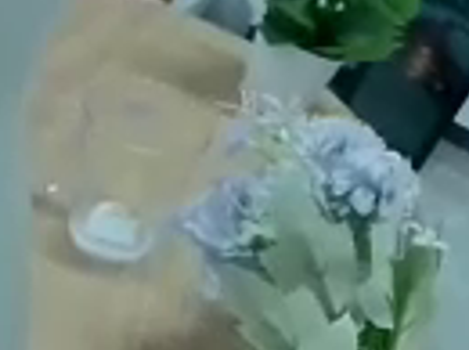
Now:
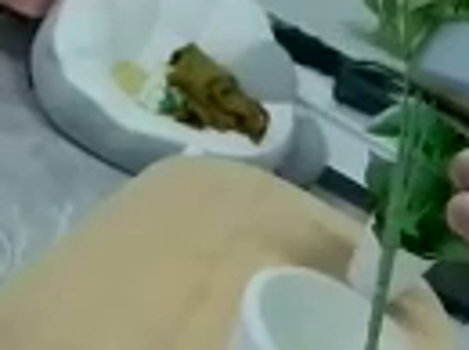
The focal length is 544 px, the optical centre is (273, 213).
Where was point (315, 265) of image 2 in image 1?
[203, 89]
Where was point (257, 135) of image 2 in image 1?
out of view
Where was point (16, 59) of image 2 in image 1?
out of view
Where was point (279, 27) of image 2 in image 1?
out of view
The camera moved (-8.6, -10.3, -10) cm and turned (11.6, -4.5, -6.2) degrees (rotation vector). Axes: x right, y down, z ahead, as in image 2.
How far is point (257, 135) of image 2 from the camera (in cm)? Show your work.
In image 1: out of view, so can't triangulate
Depth ≈ 181.9 cm
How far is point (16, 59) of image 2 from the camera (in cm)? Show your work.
In image 1: out of view, so can't triangulate
Depth ≈ 193.3 cm
